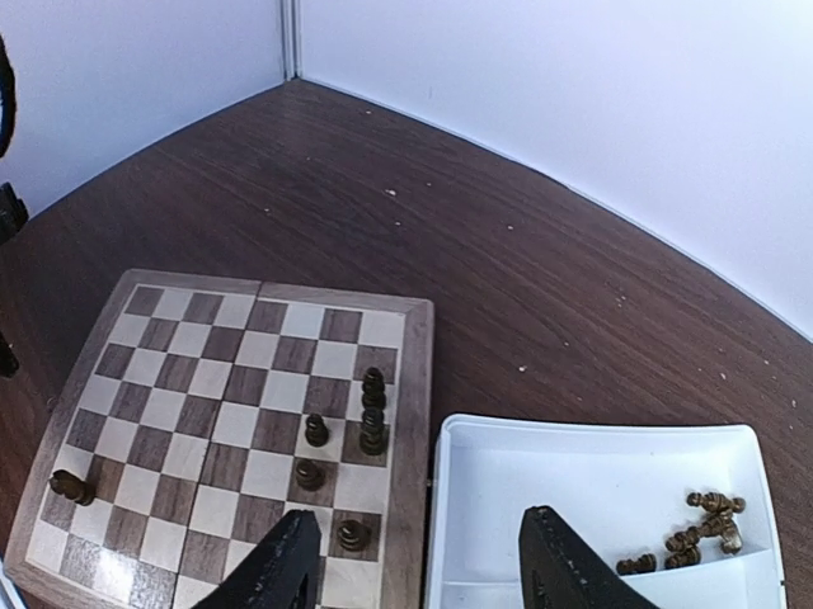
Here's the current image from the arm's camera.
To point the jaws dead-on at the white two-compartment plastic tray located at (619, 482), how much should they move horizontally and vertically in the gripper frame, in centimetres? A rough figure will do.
Right 15 cm, then down 15 cm
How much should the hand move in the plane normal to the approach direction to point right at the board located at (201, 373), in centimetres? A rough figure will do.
Left 16 cm, then down 8 cm
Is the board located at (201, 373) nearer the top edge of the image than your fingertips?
Yes
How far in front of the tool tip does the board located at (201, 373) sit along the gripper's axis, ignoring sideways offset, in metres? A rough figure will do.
Around 0.18 m
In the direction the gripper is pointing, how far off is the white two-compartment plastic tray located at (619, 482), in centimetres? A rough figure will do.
Around 14 cm
